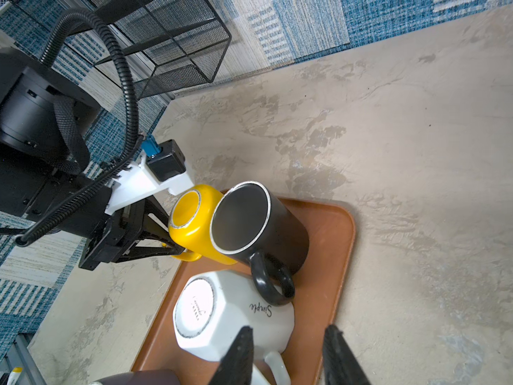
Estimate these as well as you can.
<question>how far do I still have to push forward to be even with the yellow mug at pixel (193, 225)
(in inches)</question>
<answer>Roughly 7 in ahead of the tips.</answer>
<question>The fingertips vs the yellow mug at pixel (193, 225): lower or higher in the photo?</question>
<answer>The fingertips are lower in the photo.</answer>
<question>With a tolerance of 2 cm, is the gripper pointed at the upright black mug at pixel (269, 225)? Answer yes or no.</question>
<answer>No.</answer>
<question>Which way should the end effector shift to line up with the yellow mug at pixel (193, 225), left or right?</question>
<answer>Hmm, left.</answer>
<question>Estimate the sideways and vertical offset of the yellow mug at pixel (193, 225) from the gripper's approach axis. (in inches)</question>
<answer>It's 4 in to the left and 2 in down in the gripper's frame.</answer>
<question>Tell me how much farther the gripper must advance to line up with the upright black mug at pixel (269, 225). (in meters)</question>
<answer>0.13 m from the fingertips.</answer>
